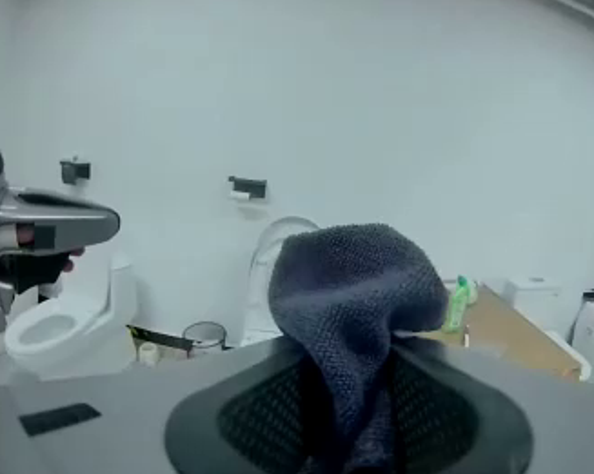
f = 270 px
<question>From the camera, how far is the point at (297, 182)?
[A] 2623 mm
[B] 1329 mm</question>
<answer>[B]</answer>
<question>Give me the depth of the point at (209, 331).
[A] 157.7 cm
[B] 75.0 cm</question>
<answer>[A]</answer>
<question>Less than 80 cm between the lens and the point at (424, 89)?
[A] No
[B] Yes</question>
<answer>[A]</answer>
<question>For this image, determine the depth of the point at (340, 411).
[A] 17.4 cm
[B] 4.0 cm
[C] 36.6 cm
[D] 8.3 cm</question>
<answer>[D]</answer>
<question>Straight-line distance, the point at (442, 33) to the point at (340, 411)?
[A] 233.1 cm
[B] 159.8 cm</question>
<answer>[B]</answer>
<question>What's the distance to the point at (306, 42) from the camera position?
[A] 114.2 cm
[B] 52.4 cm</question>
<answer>[A]</answer>
